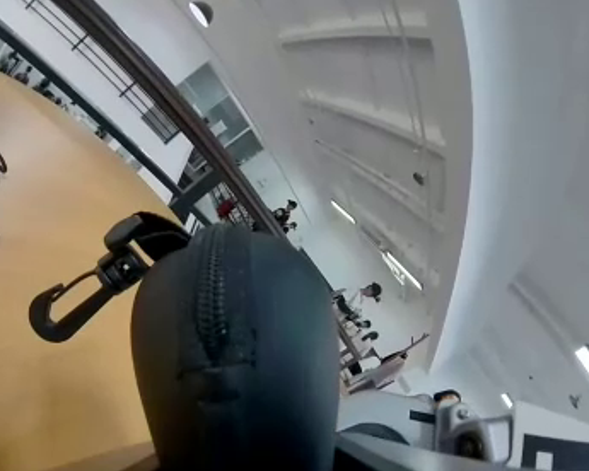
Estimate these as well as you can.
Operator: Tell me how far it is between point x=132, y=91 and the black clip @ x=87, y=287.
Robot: 228.4 in
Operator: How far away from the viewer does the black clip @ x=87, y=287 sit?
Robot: 9.6 in
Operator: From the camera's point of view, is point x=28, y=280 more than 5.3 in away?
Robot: yep
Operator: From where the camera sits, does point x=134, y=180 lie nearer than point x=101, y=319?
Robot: nope
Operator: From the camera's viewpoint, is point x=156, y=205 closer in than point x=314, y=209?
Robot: yep
